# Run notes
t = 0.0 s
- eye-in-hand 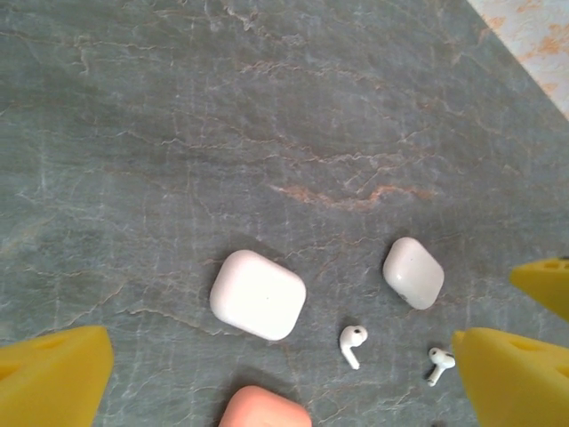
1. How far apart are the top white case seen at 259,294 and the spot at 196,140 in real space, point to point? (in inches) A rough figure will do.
4 inches
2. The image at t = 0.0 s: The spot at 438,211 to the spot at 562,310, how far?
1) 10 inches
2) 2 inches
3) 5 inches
3
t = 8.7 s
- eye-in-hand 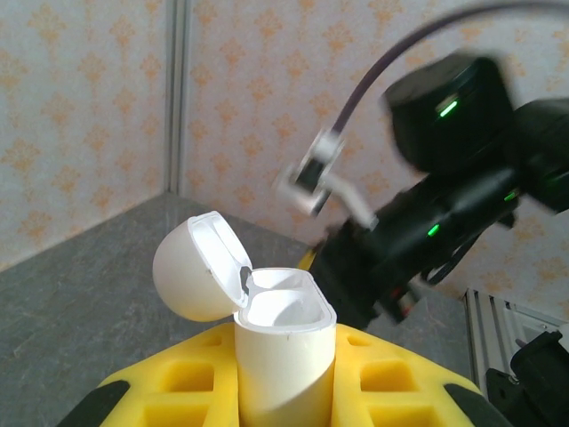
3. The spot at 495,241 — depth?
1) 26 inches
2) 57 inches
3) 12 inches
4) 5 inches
1
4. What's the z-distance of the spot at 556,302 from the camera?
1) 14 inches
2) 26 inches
2
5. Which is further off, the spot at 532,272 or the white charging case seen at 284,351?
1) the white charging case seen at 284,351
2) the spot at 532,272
2
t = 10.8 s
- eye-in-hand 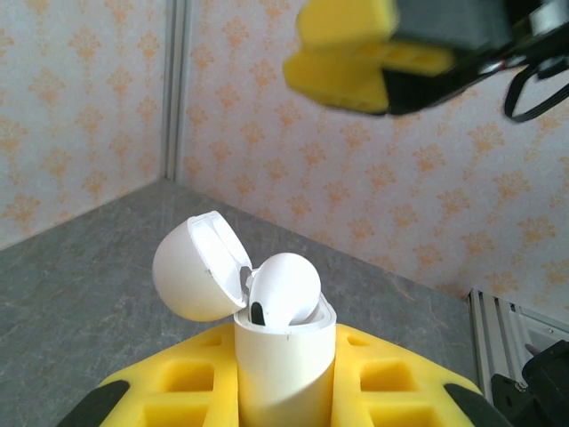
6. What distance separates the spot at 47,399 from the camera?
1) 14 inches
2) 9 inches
1
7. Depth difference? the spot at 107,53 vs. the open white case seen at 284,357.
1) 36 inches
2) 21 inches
2
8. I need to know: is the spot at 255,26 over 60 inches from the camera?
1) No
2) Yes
1
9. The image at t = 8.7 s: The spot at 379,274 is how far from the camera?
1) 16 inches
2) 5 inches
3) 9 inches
3
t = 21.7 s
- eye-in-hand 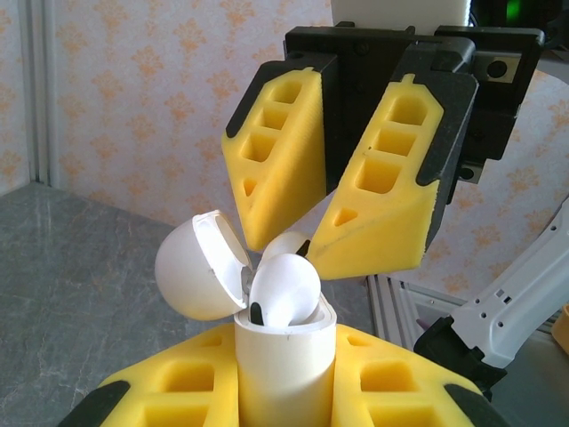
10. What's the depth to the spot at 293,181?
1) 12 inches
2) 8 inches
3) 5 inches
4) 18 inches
3
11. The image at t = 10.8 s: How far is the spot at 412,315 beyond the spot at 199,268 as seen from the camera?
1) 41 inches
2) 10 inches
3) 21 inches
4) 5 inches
3
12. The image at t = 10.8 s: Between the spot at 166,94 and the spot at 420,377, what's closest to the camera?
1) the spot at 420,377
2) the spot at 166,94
1
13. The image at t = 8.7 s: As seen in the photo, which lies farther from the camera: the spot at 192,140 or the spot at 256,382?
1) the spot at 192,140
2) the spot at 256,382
1
